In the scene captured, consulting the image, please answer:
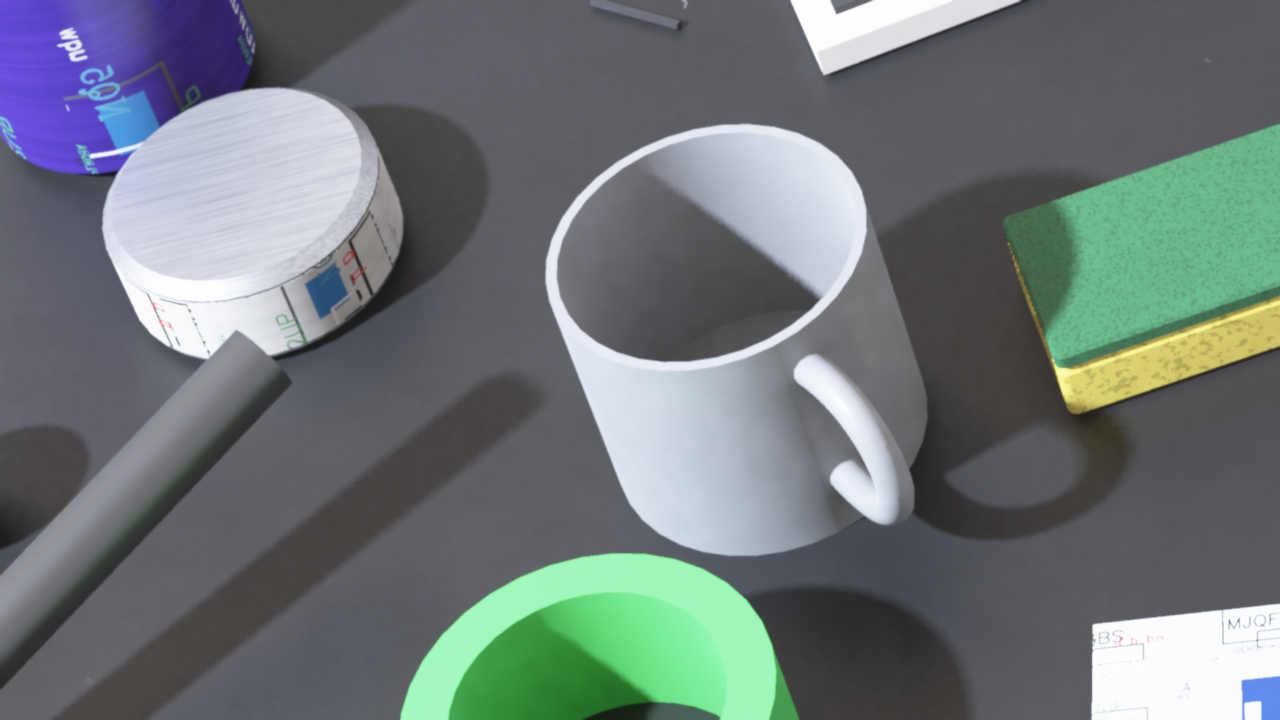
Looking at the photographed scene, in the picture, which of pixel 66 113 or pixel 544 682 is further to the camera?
pixel 66 113

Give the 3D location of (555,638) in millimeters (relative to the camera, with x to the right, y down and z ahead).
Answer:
(-23, 75, 1544)

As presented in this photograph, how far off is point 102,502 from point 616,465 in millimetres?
143

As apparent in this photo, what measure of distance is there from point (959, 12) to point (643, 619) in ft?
0.85

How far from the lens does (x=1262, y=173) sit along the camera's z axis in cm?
160.4

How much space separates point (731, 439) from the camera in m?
1.56

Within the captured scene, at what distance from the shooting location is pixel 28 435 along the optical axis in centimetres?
169.5

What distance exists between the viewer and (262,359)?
1.59m

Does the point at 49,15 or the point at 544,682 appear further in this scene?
the point at 49,15

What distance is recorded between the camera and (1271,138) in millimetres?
1612

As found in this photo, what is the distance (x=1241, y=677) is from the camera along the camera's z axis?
1.48 m

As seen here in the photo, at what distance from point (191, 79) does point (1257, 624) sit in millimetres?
418

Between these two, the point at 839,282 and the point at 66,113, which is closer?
the point at 839,282

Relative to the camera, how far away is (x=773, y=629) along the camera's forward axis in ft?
5.16

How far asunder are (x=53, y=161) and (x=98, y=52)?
5.3 cm

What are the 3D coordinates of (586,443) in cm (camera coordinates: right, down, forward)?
(-1.5, 2.4, 163.7)

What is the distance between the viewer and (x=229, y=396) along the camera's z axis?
158.6cm

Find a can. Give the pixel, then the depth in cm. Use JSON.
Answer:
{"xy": [253, 222], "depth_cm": 167.9}
